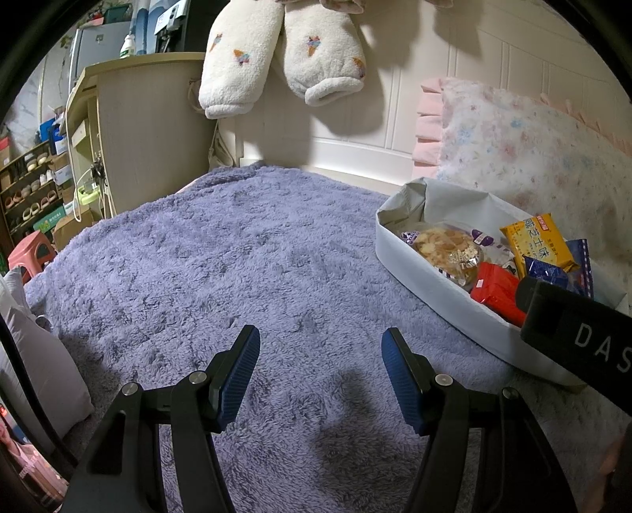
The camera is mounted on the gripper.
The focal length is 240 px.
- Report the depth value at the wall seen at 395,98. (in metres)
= 0.379
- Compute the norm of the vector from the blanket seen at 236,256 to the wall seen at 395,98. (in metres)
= 0.418
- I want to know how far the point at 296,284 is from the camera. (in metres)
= 0.265
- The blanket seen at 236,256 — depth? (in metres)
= 0.295
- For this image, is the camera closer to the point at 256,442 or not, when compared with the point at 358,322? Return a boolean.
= True
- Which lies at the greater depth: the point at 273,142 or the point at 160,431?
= point at 273,142
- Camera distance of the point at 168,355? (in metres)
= 0.183
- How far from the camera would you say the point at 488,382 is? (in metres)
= 0.167
